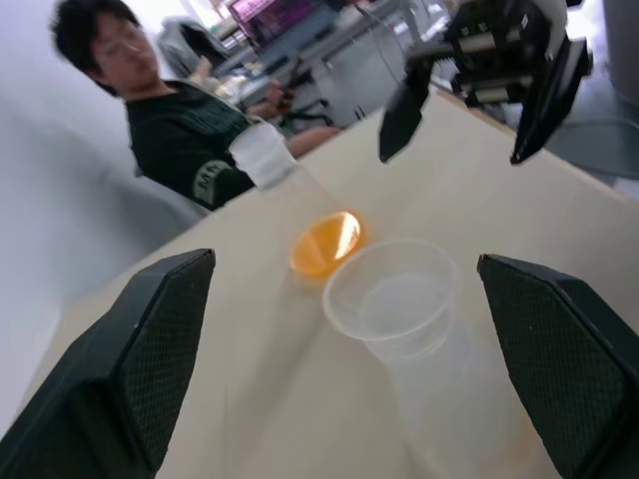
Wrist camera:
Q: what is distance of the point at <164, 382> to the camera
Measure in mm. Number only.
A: 69
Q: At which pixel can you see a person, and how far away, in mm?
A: <174, 120>, 968 mm
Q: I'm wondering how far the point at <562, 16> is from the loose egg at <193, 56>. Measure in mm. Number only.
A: Can't see any loose egg
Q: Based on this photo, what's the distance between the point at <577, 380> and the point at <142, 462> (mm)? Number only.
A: 74
